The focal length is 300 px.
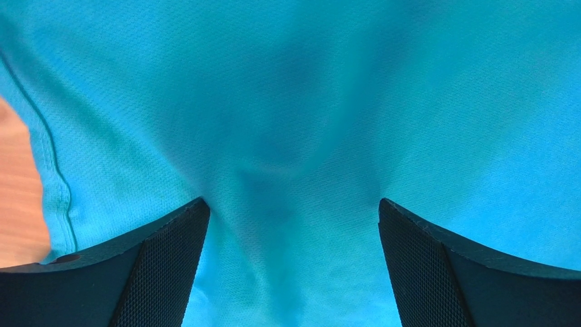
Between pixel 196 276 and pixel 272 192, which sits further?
pixel 196 276

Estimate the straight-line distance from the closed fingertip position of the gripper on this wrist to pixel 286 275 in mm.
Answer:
53

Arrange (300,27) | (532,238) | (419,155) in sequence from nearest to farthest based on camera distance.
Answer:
(300,27) < (419,155) < (532,238)

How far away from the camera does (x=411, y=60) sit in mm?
122

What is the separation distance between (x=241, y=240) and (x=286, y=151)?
6.0 cm

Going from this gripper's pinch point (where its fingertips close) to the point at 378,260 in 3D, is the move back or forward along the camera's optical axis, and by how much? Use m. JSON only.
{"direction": "forward", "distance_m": 0.022}

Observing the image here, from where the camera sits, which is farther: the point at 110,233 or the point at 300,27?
the point at 110,233

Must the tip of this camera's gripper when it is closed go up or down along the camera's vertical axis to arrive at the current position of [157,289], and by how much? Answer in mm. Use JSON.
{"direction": "down", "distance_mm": 20}

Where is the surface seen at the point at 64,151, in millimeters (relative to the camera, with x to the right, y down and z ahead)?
(-107, -7, 135)

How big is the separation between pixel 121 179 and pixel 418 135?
0.467 ft

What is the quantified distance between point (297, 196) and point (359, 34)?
0.260ft

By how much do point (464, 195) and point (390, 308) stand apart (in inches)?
3.50

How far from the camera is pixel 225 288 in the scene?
179 millimetres

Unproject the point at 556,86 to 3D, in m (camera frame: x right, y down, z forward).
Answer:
(0.115, -0.035, 0.128)

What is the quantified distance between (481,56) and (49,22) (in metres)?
0.172

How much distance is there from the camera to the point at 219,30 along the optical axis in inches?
4.52

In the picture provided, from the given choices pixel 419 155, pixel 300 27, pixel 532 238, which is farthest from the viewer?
pixel 532 238

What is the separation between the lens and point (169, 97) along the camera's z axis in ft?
0.415

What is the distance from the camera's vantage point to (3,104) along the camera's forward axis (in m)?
0.127

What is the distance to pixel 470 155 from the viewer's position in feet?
0.466

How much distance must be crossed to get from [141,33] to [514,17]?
0.484ft

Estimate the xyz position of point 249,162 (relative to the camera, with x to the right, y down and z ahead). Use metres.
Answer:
(-0.021, -0.002, 0.139)

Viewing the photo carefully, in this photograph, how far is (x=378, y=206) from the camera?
6.07 inches

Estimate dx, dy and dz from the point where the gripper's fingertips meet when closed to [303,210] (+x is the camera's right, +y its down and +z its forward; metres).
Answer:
(0.006, 0.004, 0.004)

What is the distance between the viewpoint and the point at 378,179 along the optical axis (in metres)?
0.147

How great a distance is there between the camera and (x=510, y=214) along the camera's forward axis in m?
0.159

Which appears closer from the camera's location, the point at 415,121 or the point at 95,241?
the point at 415,121
